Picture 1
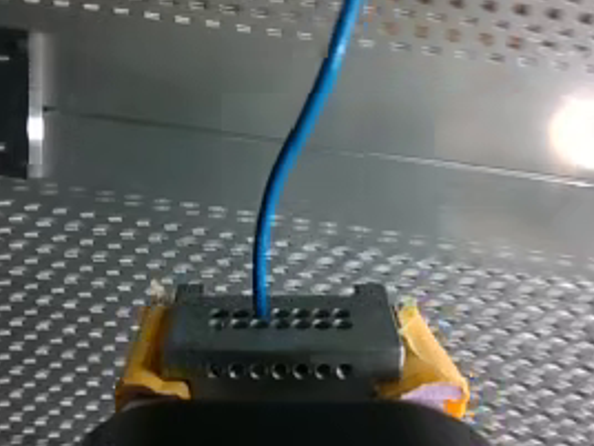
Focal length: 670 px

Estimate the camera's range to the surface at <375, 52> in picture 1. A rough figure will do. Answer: The surface at <375, 52> in picture 1 is at a depth of 43 cm.
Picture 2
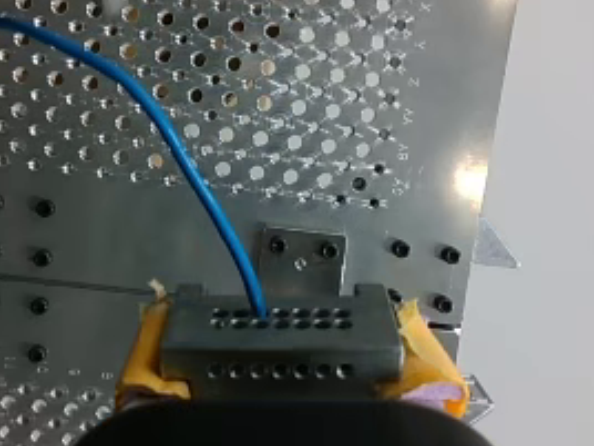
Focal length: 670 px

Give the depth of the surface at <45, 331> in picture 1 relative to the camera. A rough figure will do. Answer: The surface at <45, 331> in picture 1 appears at a camera distance of 49 cm.
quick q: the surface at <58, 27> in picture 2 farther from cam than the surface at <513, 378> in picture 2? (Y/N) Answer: N
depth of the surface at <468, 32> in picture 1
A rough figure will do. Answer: Measured from the camera, the surface at <468, 32> in picture 1 is 43 cm away.
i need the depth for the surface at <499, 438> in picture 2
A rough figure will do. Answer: In camera coordinates, the surface at <499, 438> in picture 2 has a depth of 46 cm.
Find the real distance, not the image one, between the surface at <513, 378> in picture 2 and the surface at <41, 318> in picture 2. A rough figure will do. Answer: The actual distance between the surface at <513, 378> in picture 2 and the surface at <41, 318> in picture 2 is close to 30 cm.
